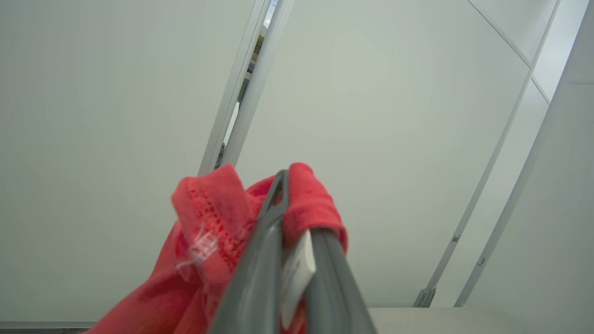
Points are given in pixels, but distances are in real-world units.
If I drew a straight line from point [139, 143] to point [273, 165], how long would it be? 29.4 centimetres.
If I drew a straight line from point [491, 189] to point [391, 275], how long would it be? 59.1 centimetres.
If I drew a straight line from point [170, 209] to point [506, 35], how long would it be? 125.0 centimetres.
Between point [506, 35] and point [491, 189], which is at greater depth? Point [491, 189].
Looking at this photo, what's the depth of point [391, 275]? 96.5 centimetres.
Given point [273, 165] and point [387, 279], return the one farther from the camera. Point [387, 279].
How far is point [139, 143] from where the picture was taken? 44.8 centimetres.
What's the camera depth reading for point [170, 209]? 51.2 centimetres.
